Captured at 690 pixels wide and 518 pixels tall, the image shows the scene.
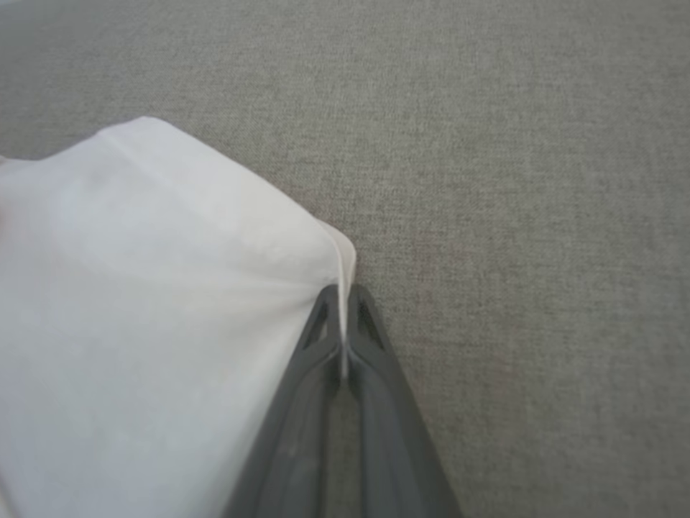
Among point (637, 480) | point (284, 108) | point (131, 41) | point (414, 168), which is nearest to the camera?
point (637, 480)

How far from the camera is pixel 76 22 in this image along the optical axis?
0.213 meters

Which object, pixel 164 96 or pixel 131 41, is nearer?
pixel 164 96

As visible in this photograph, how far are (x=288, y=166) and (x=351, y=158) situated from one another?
0.071 ft

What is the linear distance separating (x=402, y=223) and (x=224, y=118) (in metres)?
0.084

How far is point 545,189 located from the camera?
9.9cm

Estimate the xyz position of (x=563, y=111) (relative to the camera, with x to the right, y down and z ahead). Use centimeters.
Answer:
(7.1, -4.8, 11.1)

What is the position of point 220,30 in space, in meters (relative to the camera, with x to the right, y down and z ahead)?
(-0.061, -0.113, 0.172)

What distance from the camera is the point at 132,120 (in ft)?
0.483

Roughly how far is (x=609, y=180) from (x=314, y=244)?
0.087 meters

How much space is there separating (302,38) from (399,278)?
0.124m

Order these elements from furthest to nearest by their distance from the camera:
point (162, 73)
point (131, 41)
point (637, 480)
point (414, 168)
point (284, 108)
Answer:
point (131, 41)
point (162, 73)
point (284, 108)
point (414, 168)
point (637, 480)

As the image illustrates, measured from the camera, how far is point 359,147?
0.118 m

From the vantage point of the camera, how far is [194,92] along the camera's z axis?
148mm

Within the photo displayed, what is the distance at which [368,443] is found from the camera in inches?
2.39

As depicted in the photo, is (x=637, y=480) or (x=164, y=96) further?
(x=164, y=96)

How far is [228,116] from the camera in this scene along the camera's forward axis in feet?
0.450

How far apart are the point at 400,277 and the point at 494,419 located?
40 mm

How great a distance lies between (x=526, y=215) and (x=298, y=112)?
0.286 ft

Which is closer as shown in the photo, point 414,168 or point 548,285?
point 548,285

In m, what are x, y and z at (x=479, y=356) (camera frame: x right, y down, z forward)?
(0.033, 0.024, 0.085)

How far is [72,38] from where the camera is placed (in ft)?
0.658

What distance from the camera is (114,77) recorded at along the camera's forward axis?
0.167 m
